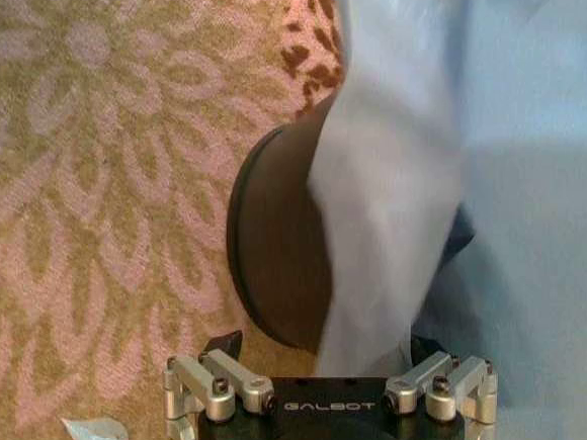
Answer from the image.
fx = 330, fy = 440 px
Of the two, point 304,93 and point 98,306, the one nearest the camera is point 98,306.
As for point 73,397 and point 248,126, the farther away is point 248,126.
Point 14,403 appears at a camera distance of 306 mm.
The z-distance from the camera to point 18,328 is 310 mm.
